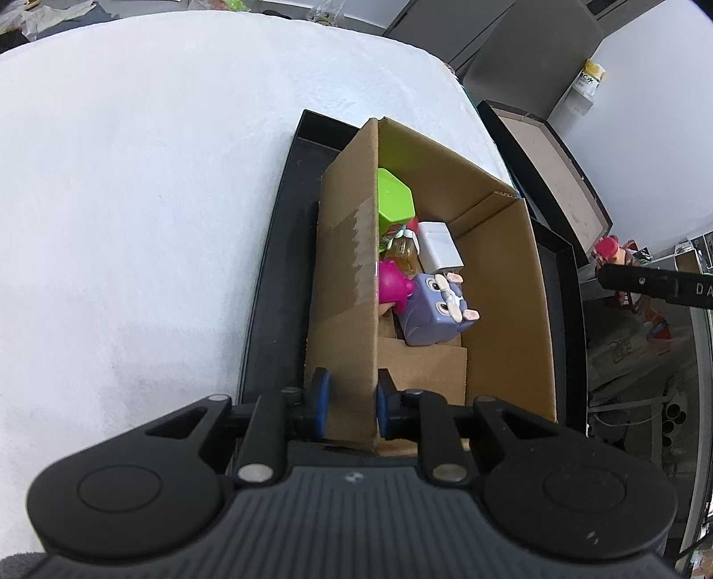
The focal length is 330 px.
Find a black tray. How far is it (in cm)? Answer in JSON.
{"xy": [273, 362], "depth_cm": 22.5}
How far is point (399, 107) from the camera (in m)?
0.379
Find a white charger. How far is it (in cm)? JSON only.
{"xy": [439, 256], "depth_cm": 28.4}
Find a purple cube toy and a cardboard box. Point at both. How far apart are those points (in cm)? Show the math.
Purple cube toy: at (436, 314), depth ≈ 23.5 cm
Cardboard box: at (503, 358), depth ≈ 24.6 cm
Difference across the image ≈ 7.1 cm
Depth difference = 24.6 - 23.5 = 1.1 cm
Distance = sqrt(difference across the image^2 + depth difference^2) = sqrt(7.1^2 + 1.1^2) = 7.2 cm
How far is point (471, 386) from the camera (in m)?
0.270
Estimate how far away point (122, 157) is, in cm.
20.8
